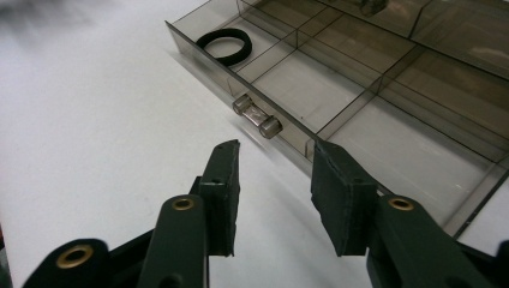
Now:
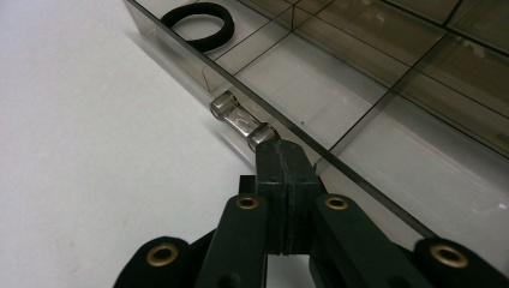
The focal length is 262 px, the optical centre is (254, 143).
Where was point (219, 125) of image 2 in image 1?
[239, 119]
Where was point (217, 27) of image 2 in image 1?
[239, 46]
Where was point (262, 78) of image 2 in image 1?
[273, 85]
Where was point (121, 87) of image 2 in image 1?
[170, 93]
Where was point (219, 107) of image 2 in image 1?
[238, 105]
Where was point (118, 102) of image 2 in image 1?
[169, 105]
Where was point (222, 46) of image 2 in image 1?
[242, 61]
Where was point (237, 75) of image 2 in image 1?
[253, 83]
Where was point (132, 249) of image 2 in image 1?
hidden
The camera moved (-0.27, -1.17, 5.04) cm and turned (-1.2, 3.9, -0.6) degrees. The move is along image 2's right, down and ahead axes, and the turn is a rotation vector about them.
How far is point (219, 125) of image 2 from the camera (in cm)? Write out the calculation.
Match in image 1: (239, 119)
Lens distortion: small
With the camera's turn undone = (239, 119) rotated by (1.2, -3.9, 0.6) degrees = (221, 113)
Shift in y = 113 - 125 = -12 px
Pixels from centre = 113 - 143 = -30 px
Depth = (focal length * move down - pixels from centre * move ahead) / shift = (262 * (-1.17) - (-30) * 5.04) / (-12) = (-306.54 - (-151.2)) / (-12) = -155.34 / (-12) = 12.9 cm
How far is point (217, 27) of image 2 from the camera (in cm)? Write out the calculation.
Match in image 1: (239, 46)
Lens distortion: small
With the camera's turn undone = (239, 46) rotated by (1.2, -3.9, 0.6) degrees = (222, 39)
Shift in y = 39 - 27 = 12 px
Pixels from centre = 39 - 143 = -104 px
Depth = (focal length * move down - pixels from centre * move ahead) / shift = (262 * (-1.17) - (-104) * 5.04) / 12 = (-306.54 - (-524.16)) / 12 = 217.62 / 12 = 18.1 cm
